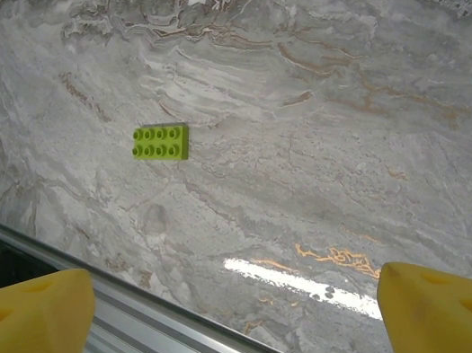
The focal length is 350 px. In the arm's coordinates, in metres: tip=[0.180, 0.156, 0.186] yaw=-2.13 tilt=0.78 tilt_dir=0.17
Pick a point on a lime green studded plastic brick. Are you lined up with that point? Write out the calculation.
Lime green studded plastic brick: pixel (164, 142)
Spot straight below the gripper: (376, 223)
Gap right in the image ≈ -0.182 m
Gap up in the image ≈ 0.072 m
Image right, in the arm's axes = (cos(yaw), sin(yaw)) = (cos(-2.13), sin(-2.13)) = (-0.531, -0.848)
Image up, in the arm's axes = (-sin(yaw), cos(yaw)) = (0.848, -0.531)
Move = gap right × image right + gap up × image up = -0.182 × (-0.531, -0.848) + 0.072 × (0.848, -0.531) = (0.158, 0.116) m
Goal = tip + move = (0.180, 0.156) + (0.158, 0.116) = (0.338, 0.272) m
Distance to move = √(0.158² + 0.116²) = 0.196 m
Lined up (within 0.02 m)? 0.196 ≥ 0.02, so no
